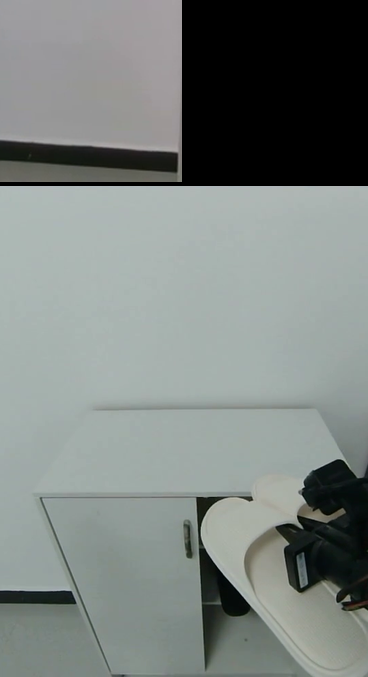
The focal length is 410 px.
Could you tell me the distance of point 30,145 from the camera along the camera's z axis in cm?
66.7

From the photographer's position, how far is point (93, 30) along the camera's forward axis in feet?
1.674

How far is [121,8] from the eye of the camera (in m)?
0.481

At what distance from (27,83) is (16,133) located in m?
0.105

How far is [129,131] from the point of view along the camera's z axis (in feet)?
2.002

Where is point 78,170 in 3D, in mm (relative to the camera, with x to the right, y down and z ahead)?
(-16, 122, 670)

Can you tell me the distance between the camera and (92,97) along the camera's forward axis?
1.910 ft

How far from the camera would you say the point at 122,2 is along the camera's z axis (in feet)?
1.558

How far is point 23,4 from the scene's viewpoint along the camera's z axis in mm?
511

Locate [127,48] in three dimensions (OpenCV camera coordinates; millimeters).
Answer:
(45, -53, 515)

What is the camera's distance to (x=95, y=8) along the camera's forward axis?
1.608 feet

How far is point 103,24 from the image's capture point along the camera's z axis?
501 mm

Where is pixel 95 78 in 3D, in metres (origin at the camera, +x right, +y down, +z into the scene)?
(0.009, -0.017, 0.559)
